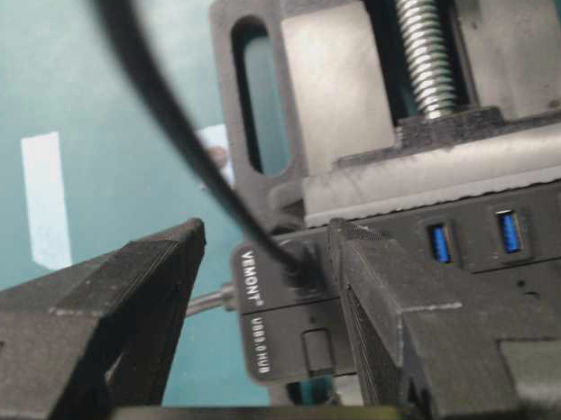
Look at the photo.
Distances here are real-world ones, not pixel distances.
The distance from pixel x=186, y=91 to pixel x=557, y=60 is 15 cm.
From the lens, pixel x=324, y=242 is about 18 cm away.
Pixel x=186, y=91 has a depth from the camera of 26 cm.
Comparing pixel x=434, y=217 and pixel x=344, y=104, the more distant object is pixel x=344, y=104.
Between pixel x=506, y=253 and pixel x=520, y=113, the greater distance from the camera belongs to pixel x=520, y=113.
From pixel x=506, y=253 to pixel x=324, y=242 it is 5 cm.
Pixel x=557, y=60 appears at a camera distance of 21 cm.
